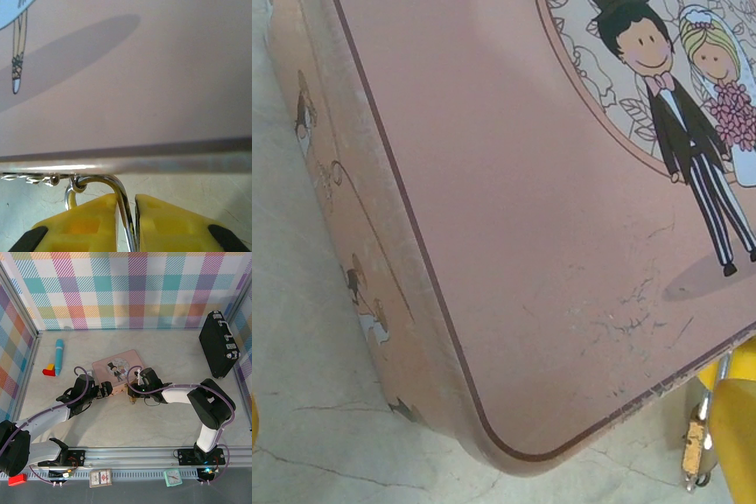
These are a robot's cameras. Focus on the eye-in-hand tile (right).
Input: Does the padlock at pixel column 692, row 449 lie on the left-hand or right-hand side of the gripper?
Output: right
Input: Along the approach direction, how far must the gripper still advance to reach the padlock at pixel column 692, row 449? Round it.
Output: 8 cm
